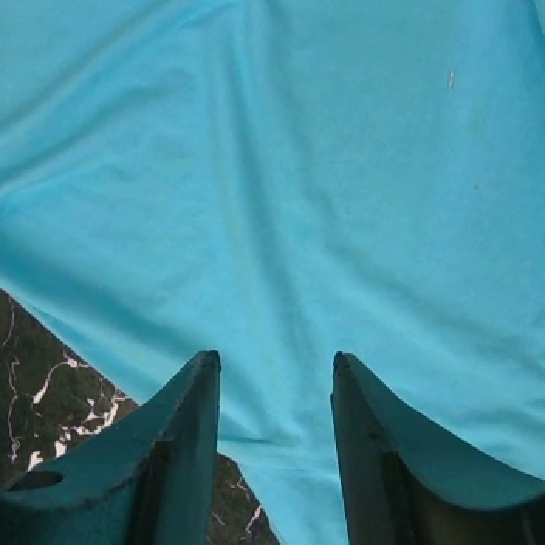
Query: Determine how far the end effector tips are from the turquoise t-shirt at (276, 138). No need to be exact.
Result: approx 17 centimeters
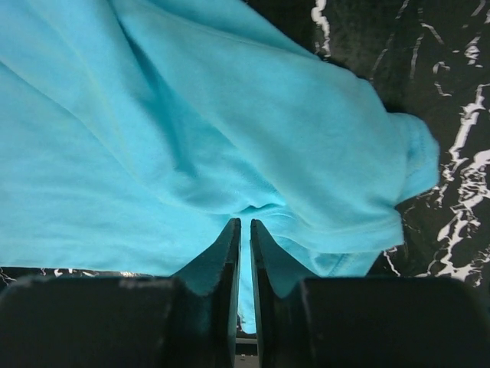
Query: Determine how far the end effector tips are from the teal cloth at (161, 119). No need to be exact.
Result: approx 8 centimeters
